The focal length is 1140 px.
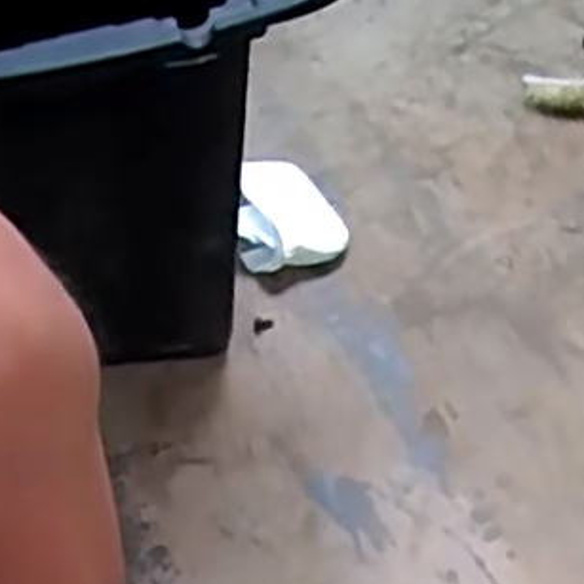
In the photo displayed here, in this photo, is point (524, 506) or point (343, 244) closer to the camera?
point (524, 506)

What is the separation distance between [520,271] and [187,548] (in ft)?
1.164

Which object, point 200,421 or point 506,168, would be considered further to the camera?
point 506,168

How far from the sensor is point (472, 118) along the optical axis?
1.039m

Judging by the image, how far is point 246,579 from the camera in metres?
0.759

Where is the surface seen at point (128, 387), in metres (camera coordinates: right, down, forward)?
(-0.116, 0.067, 0.836)

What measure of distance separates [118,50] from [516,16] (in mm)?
669

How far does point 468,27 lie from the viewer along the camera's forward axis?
1118 millimetres

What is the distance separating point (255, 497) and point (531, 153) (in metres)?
0.416

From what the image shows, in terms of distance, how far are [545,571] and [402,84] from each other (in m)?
0.486

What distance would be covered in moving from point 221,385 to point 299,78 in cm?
35.2

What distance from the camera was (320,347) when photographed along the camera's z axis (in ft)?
2.866

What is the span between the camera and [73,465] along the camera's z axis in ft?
1.286

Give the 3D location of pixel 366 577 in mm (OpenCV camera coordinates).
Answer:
(49, 183, 760)

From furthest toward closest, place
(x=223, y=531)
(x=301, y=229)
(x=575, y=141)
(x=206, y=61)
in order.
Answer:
1. (x=575, y=141)
2. (x=301, y=229)
3. (x=223, y=531)
4. (x=206, y=61)

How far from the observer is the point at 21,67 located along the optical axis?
23.43 inches

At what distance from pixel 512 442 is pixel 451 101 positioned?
36.0 centimetres

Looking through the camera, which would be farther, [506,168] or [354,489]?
[506,168]

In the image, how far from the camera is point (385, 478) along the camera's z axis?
0.797 m

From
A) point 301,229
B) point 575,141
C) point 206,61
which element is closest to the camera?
point 206,61

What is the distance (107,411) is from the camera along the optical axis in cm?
81.6

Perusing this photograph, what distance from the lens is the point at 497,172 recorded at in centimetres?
100.2

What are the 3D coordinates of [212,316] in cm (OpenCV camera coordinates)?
(-5.5, 1.7, 81.2)
